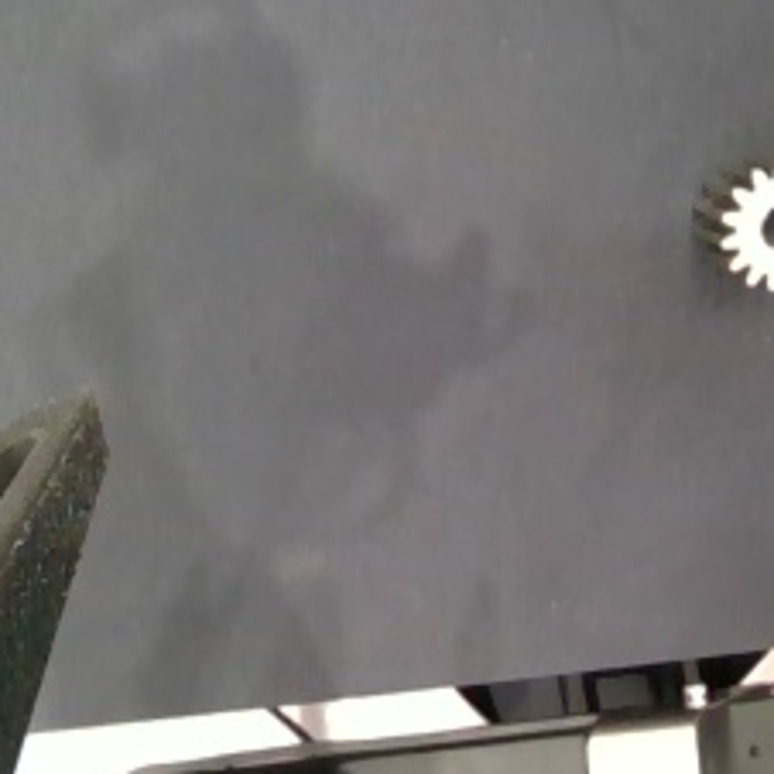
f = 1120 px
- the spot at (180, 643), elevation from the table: 0.00m
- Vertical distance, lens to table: 0.36m
